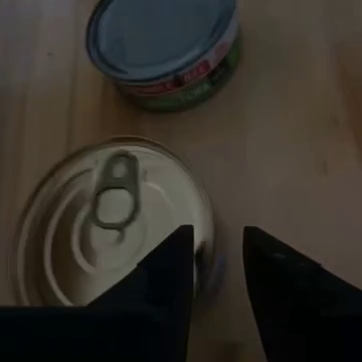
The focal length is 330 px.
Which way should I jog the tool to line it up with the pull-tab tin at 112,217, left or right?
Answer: left
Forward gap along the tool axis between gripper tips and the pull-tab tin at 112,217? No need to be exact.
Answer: around 2 cm
